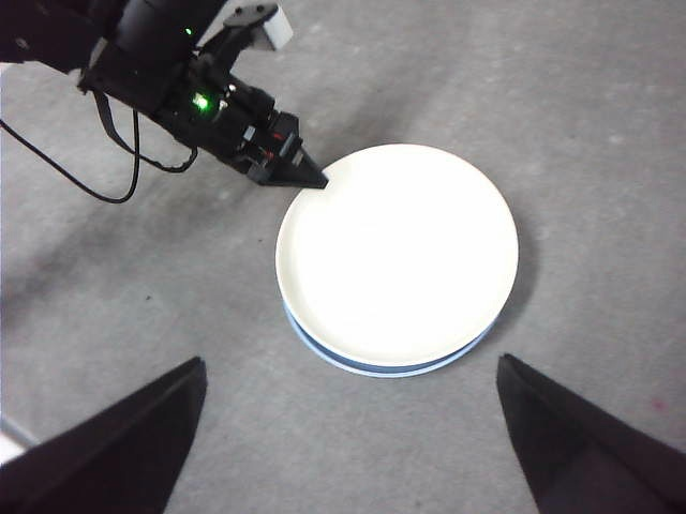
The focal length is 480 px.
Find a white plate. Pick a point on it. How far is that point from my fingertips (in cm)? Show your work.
Where the fingertips would meet: at (355, 371), depth ≈ 12.3 cm
White plate: at (397, 257), depth ≈ 43.0 cm
Forward = object depth − fingertip depth = 43.0 − 12.3 = 30.7 cm
Right of the fingertips ≈ 4.0 cm
Down from the fingertips ≈ -2.8 cm
Distance = √(forward² + right² + down²) = √(30.7² + 4.0² + (-2.8)²) = 31.1 cm
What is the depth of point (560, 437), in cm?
9.2
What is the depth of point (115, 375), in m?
0.443
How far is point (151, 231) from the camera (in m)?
0.522
